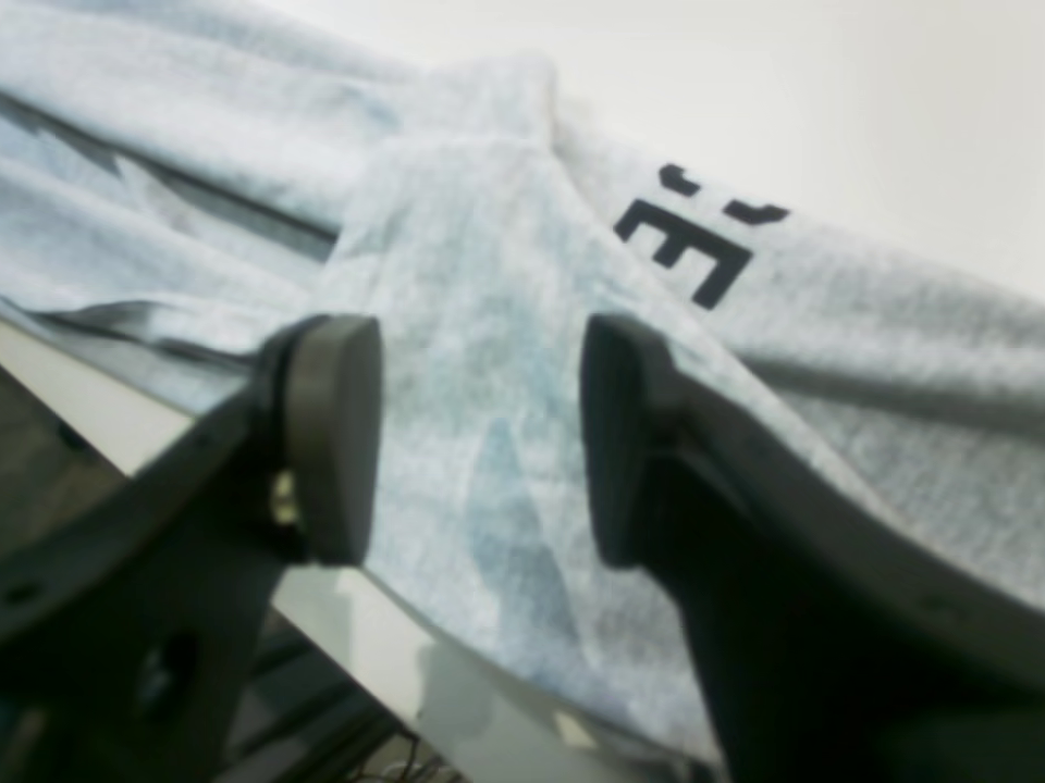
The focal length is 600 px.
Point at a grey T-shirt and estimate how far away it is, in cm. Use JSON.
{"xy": [175, 177], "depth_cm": 25.4}
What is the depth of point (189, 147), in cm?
24.2
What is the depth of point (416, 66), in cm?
21.3
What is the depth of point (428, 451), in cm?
16.8
